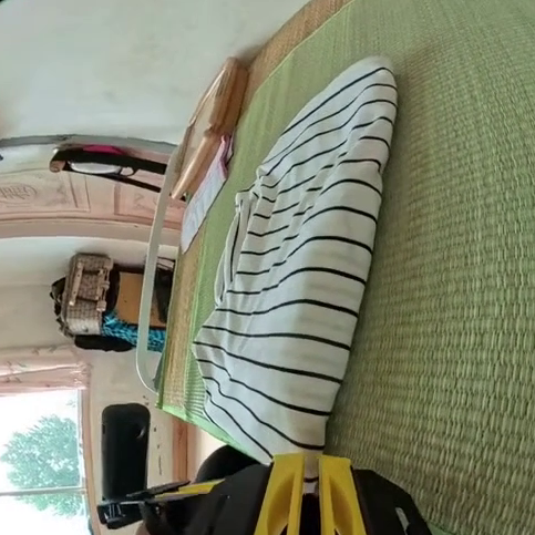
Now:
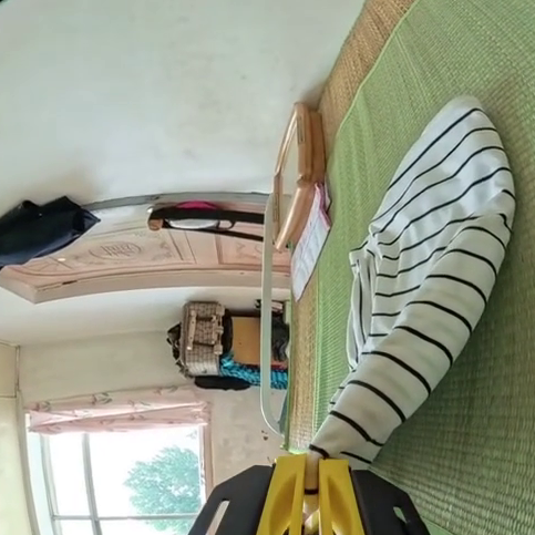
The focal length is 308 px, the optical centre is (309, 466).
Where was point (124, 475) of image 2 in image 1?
[2, 448]
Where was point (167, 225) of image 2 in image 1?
[69, 168]
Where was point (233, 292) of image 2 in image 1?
[123, 246]
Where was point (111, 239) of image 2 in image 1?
[9, 180]
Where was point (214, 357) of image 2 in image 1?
[96, 314]
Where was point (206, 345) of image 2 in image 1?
[90, 300]
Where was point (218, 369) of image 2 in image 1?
[100, 327]
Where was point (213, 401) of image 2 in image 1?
[93, 363]
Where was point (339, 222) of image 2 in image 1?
[235, 174]
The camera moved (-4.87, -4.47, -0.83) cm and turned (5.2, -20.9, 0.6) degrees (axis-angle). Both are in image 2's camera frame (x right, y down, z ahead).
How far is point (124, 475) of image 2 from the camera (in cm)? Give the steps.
Same point in image 1: (2, 448)
Lens distortion: too large to triangulate
Depth by eye ≈ 359.8 cm
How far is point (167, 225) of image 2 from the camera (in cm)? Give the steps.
Same point in image 1: (69, 168)
Lens distortion: too large to triangulate
Depth by eye ≈ 125.6 cm
